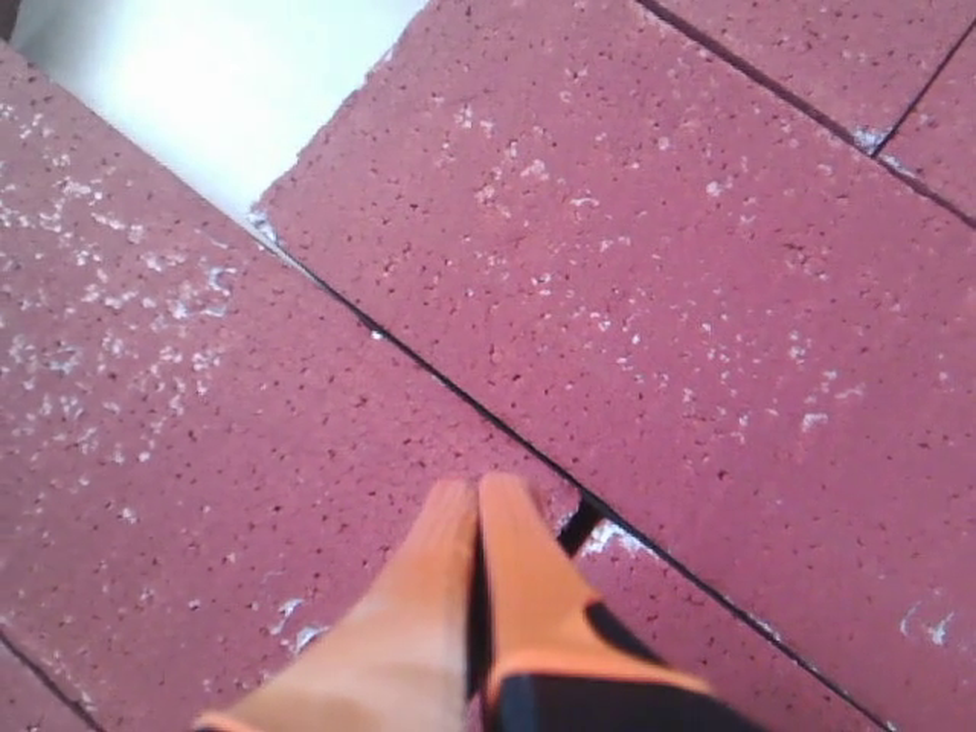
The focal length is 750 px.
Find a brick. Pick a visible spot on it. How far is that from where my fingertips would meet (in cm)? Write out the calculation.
Where the fingertips would meet: pixel (483, 532), depth ≈ 12.0 cm
Brick: pixel (696, 296), depth ≈ 20.3 cm
Forward = object depth − fingertip depth = 20.3 − 12.0 = 8.3 cm
Right of the fingertips ≈ 5.7 cm
Down from the fingertips ≈ -4.2 cm
Total distance = √(forward² + right² + down²) = √(8.3² + 5.7² + (-4.2)²) = 10.9 cm
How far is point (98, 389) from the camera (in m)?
0.204
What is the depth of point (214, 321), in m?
0.206
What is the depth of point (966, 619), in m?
0.185
